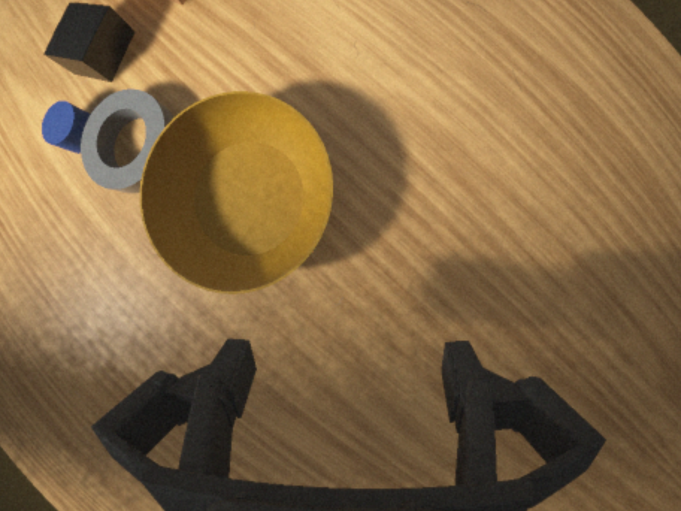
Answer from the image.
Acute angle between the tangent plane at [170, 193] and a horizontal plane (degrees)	57 degrees
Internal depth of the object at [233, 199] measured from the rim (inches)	1.2 in
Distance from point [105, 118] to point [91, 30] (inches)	2.0 in
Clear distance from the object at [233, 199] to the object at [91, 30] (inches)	2.9 in
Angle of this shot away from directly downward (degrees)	2 degrees
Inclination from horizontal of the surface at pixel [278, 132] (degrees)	52 degrees
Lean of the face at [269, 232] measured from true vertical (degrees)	90 degrees
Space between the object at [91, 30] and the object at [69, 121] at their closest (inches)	0.8 in
